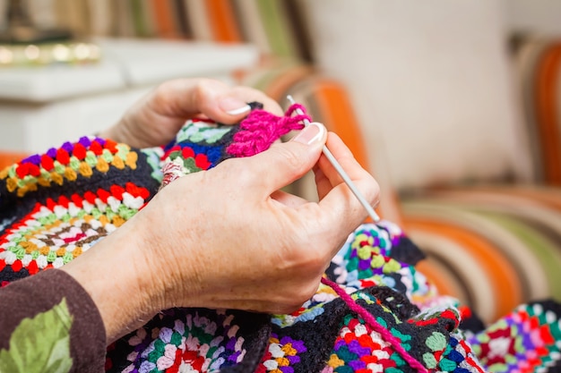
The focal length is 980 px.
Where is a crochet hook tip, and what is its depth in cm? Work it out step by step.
Position in the image: (342, 173)
Edges: (287, 95), (377, 221)
Span in pixels = √((377 − 287)² + (221 − 95)²) = 155 px
True span ≈ 8.8 cm
Distance = focal length × true span / span in pixels = 980 × 8.8 / 155 = 55.6 cm
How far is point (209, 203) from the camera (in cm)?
53.7
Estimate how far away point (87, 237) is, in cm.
60.0
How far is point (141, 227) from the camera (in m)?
0.542
